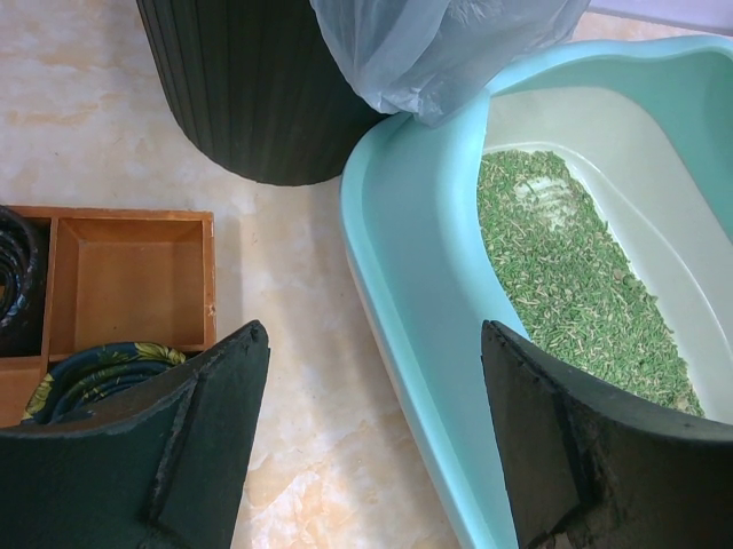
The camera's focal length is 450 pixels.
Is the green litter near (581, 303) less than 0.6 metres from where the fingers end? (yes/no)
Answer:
yes
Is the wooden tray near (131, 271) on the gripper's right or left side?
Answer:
left
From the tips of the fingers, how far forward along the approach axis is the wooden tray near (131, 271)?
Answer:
116 millimetres
